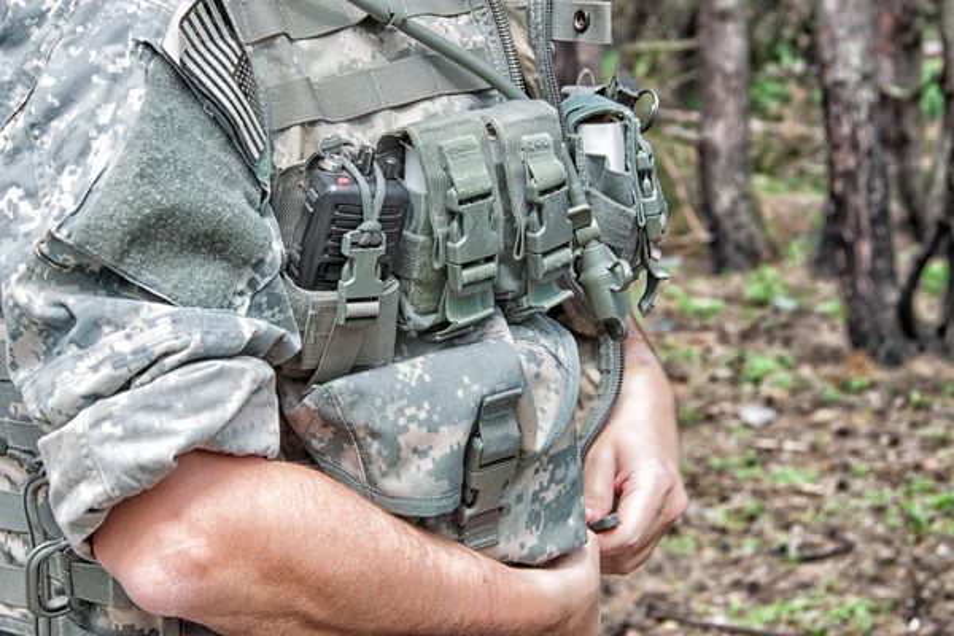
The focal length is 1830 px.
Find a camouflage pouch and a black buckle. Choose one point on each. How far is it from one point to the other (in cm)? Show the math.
Camouflage pouch: at (463, 436), depth ≈ 115.6 cm
Black buckle: at (484, 482), depth ≈ 117.0 cm
Offset across the image ≈ 3.3 cm
Depth offset = 117.0 - 115.6 = 1.4 cm
Straight-line distance = √(offset across the image² + depth offset²) = √(3.3² + 1.4²) = 3.6 cm
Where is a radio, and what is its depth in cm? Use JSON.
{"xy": [344, 218], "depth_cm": 109.9}
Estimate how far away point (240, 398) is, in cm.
100.7
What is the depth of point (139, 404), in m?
0.979
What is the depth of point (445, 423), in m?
1.146
